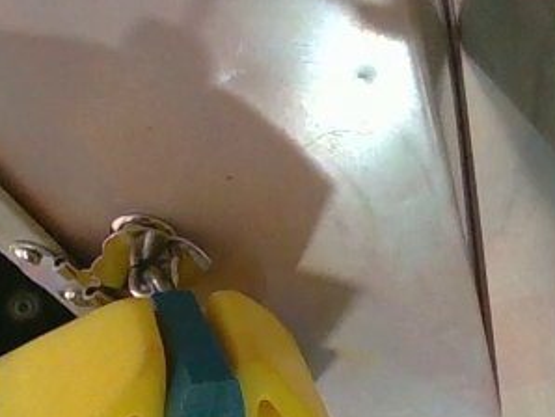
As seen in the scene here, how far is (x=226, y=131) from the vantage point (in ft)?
0.376

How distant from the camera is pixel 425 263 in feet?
0.481

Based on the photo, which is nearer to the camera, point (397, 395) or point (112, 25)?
point (112, 25)

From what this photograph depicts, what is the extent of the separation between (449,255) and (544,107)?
0.116m

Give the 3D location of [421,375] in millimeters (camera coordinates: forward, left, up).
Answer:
(187, -38, -44)

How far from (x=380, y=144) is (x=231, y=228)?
0.106 ft

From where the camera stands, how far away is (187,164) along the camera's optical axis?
0.393 ft

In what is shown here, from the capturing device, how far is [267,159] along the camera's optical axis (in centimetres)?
12.0

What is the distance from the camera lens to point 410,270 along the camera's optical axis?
148mm

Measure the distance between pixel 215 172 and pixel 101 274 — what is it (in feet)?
0.102

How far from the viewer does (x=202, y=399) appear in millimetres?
103

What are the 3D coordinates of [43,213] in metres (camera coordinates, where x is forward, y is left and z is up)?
(0.127, 0.040, -0.001)

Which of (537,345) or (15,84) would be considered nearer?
(15,84)

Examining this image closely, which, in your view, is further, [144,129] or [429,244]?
[429,244]

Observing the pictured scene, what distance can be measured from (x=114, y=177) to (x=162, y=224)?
14mm

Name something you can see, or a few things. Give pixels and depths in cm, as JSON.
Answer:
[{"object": "padlock", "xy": [198, 403], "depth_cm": 10.3}]

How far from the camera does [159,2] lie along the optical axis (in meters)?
0.096

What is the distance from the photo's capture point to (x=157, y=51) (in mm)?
102
